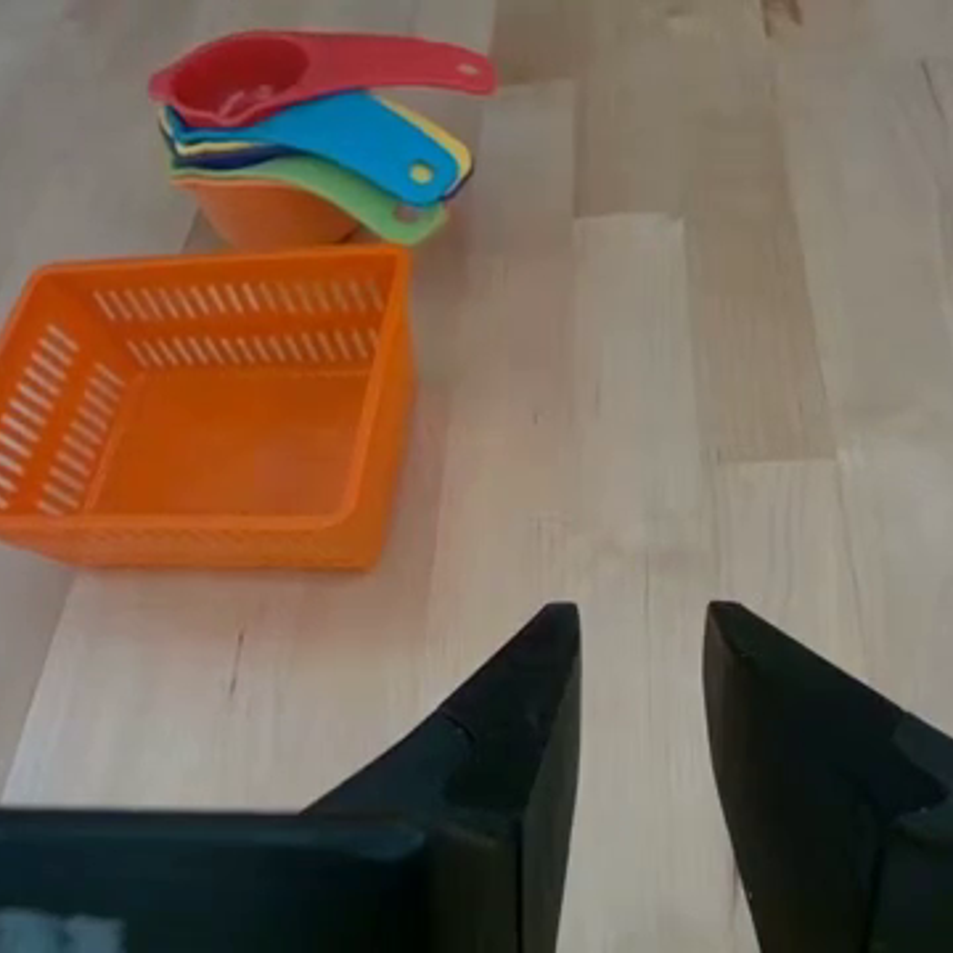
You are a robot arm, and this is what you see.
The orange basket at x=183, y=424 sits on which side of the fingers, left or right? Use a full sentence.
To line up with the orange basket at x=183, y=424, the gripper must shift left.
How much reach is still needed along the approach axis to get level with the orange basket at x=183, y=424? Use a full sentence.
Counting only the direction the gripper points, the orange basket at x=183, y=424 is ahead of the jaw tips by 23.9 centimetres.
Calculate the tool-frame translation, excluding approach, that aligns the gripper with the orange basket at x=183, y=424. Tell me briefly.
You'd move 16.4 centimetres to the left and 4.0 centimetres down.
